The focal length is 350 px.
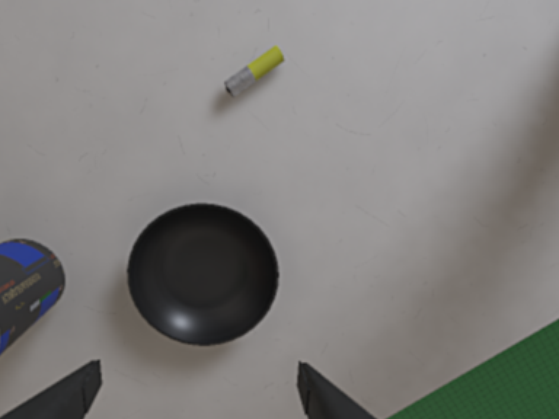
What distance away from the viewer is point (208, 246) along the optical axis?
0.319m

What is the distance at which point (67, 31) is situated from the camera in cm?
27.5

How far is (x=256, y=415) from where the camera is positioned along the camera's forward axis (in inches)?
14.25

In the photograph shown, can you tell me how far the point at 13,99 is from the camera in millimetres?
275

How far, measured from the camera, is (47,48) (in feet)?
0.900

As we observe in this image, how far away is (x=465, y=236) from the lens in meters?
0.362
